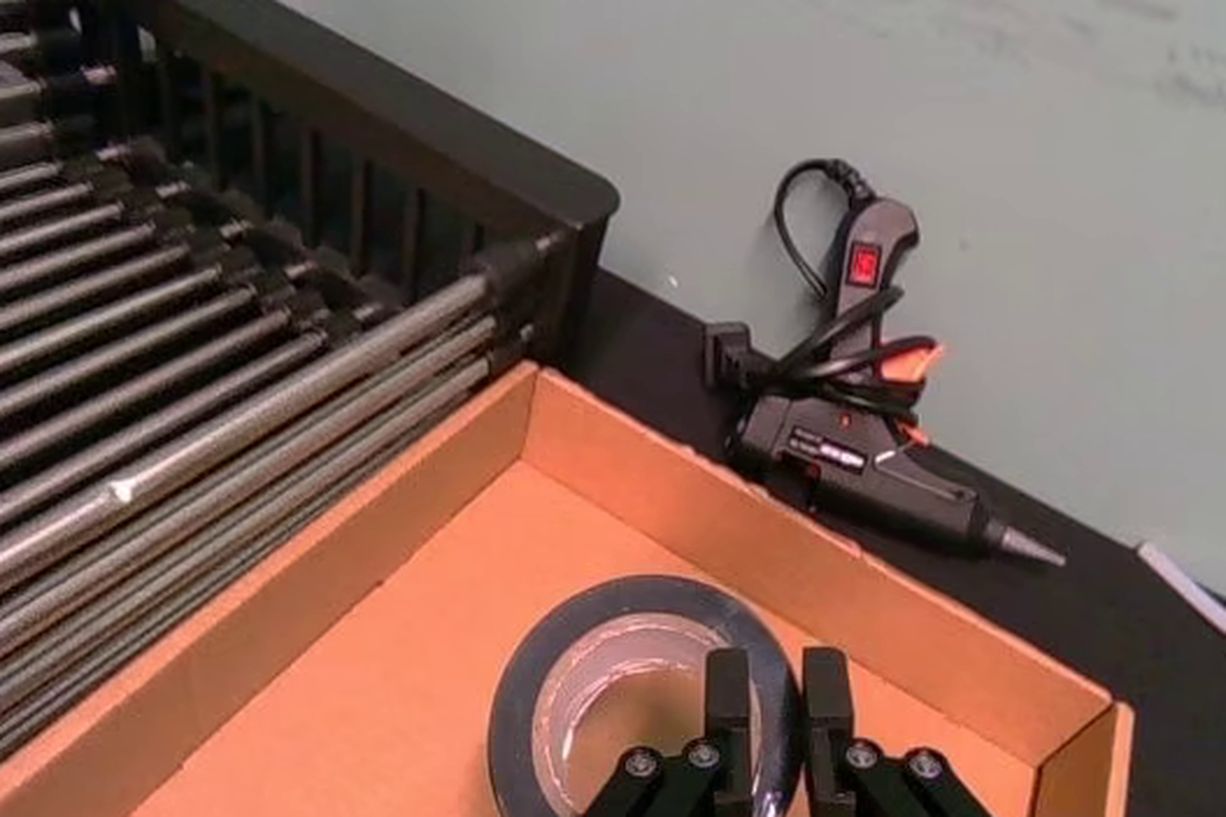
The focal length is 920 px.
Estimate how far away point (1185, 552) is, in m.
0.350
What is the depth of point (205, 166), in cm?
34.2
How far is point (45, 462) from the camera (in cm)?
24.9
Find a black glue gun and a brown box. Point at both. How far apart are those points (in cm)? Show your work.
Black glue gun: pixel (834, 417), depth ≈ 31.8 cm
Brown box: pixel (275, 776), depth ≈ 20.9 cm
Gap across the image ≈ 16.0 cm
Depth gap = 31.8 − 20.9 = 10.9 cm
Straight-line distance = √(gap across the image² + depth gap²) = √(16.0² + 10.9²) = 19.4 cm
